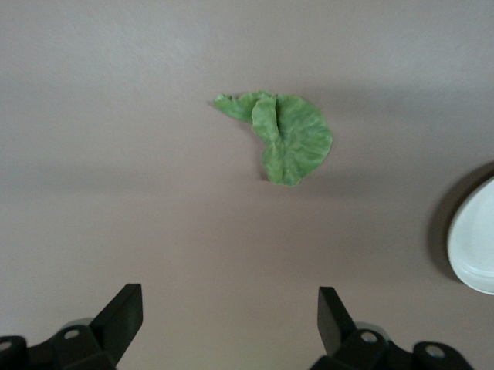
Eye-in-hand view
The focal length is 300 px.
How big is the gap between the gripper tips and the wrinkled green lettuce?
24.1 cm
